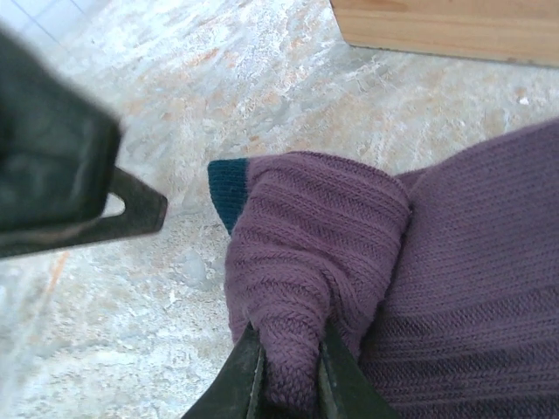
Prompt: Is the point at (43, 257) or is the point at (258, 390) the farther one from the camera? Return JSON.
Response: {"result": "point at (43, 257)"}

Prompt: Can you tell how far the point at (44, 13) is from the camera (m)? A rough figure will do. Return JSON.
Response: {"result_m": 0.52}

Prompt: Would you say the point at (210, 140) is behind the point at (346, 15), depth-wise, from the camera's view? Return JSON.
Response: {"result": true}

Prompt: How far into the scene is the point at (365, 36), counting from the camera (m)? A rough figure will do. Return JSON.
Response: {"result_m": 0.18}

